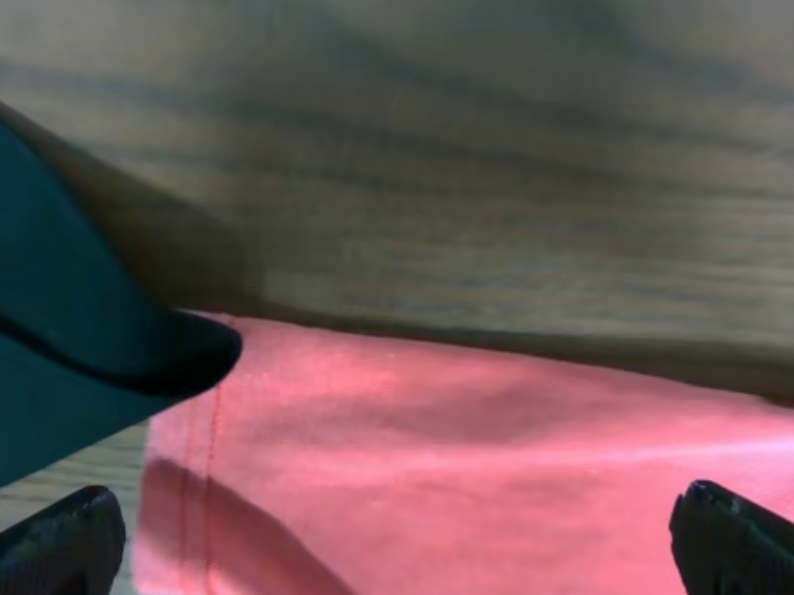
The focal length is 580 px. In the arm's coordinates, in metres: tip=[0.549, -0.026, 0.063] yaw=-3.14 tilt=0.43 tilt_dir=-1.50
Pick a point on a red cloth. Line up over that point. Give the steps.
Red cloth: at (400, 484)
Where the gripper would land: (401, 421)
Offset right in the image ≈ 0.000 m
Offset up in the image ≈ -0.018 m
Image right, in the arm's axes = (cos(yaw), sin(yaw)) = (cos(-3.14), sin(-3.14)) = (-1.000, -0.002)
Image up, in the arm's axes = (-sin(yaw), cos(yaw)) = (0.002, -1.000)
Move = offset right · image right + offset up · image up = 0.000 · (-1.000, -0.002) + (-0.018) · (0.002, -1.000) = (0.000, 0.018) m
Goal = tip + move = (0.549, -0.026) + (0.000, 0.018) = (0.549, -0.008) m
Length of the move = √(0.000² + 0.018²) = 0.018 m
Lined up before the move (within 0.02 m)? 0.018 < 0.02, so yes
